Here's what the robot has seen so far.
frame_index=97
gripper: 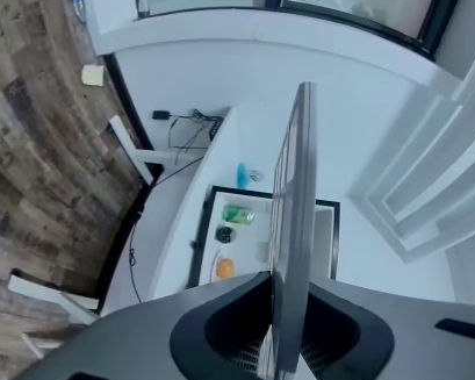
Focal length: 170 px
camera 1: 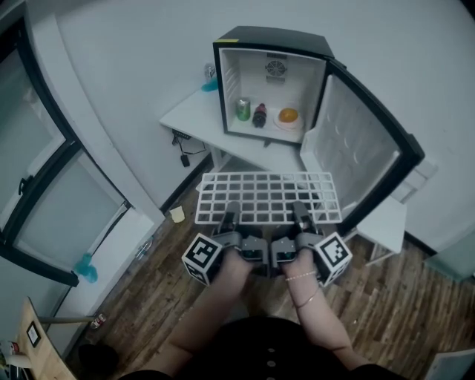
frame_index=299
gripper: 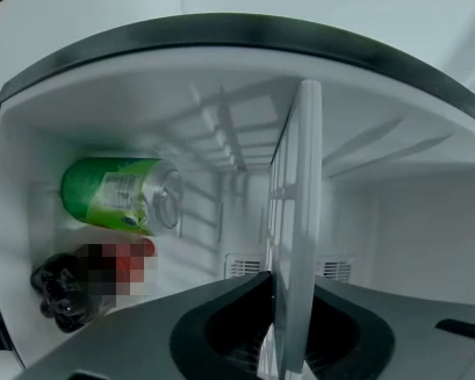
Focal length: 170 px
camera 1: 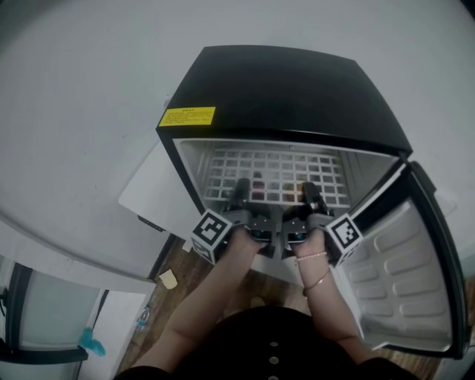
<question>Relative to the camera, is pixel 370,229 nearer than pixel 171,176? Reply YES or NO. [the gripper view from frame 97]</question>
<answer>YES</answer>
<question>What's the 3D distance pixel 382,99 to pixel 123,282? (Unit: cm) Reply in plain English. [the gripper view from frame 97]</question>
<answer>Just about 179.3 cm.</answer>
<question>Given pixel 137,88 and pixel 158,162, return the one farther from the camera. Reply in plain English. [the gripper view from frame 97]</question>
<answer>That would be pixel 158,162.</answer>
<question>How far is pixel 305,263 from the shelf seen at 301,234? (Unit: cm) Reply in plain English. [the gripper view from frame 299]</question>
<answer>Just about 1.3 cm.</answer>
